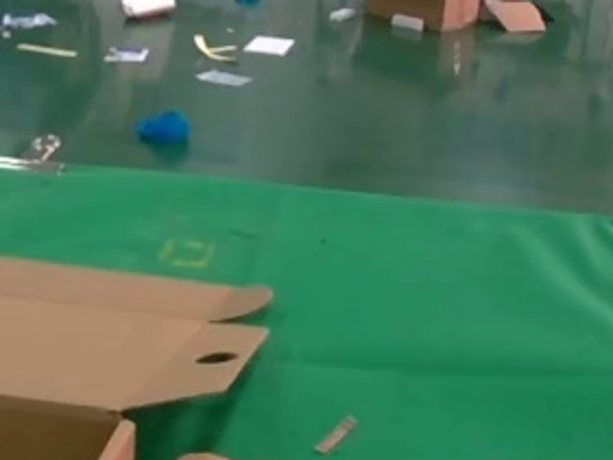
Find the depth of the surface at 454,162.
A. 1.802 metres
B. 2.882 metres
B. 2.882 metres
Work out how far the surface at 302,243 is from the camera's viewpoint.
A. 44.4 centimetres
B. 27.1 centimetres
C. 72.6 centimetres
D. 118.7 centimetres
C. 72.6 centimetres
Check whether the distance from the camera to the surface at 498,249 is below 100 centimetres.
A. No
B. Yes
B. Yes
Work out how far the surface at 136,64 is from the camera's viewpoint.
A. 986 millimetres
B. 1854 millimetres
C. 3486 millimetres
C. 3486 millimetres
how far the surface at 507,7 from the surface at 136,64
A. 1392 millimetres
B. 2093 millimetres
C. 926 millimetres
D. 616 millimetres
B. 2093 millimetres
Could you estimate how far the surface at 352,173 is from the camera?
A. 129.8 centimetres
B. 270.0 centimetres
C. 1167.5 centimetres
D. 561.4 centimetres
B. 270.0 centimetres
